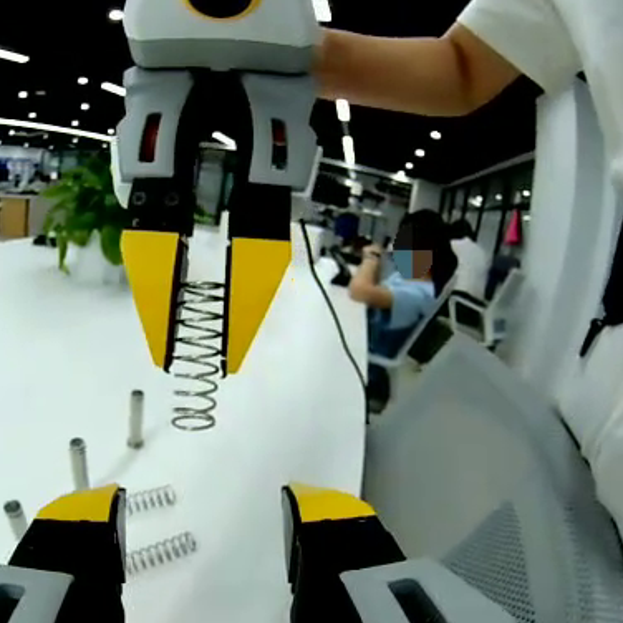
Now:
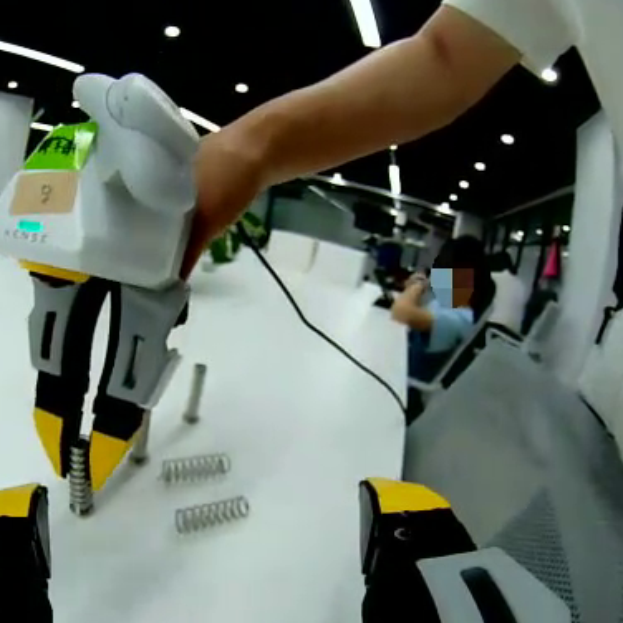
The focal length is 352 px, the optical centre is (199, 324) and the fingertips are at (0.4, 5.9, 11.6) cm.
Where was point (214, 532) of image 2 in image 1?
[161, 572]
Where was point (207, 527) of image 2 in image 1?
[154, 568]
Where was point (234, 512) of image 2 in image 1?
[180, 551]
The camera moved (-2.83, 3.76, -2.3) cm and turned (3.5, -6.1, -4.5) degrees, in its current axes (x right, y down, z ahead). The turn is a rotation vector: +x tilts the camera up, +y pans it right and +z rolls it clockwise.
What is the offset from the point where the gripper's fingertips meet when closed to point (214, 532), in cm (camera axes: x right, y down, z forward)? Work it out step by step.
In image 1: (161, 572)
Lens distortion: too large to triangulate
Estimated depth ≈ 21.1 cm
Right of the camera ≈ 1.0 cm
Down from the camera ≈ 14.2 cm
From the fingertips = (right, down, depth) - fingertips = (1.0, 14.2, 21.1) - (0.4, 5.9, 11.6) = (0.6, 8.3, 9.5) cm
Is that point where the fingertips would close? no
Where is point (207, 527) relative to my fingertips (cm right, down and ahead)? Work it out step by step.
In image 1: (154, 568)
Lens distortion: too large to triangulate
Estimated depth ≈ 21.3 cm
Right of the camera ≈ 0.6 cm
Down from the camera ≈ 14.0 cm
From the fingertips = (right, down, depth) - fingertips = (0.6, 14.0, 21.3) - (0.4, 5.9, 11.6) = (0.2, 8.1, 9.7) cm
Is that point where the fingertips would close? no
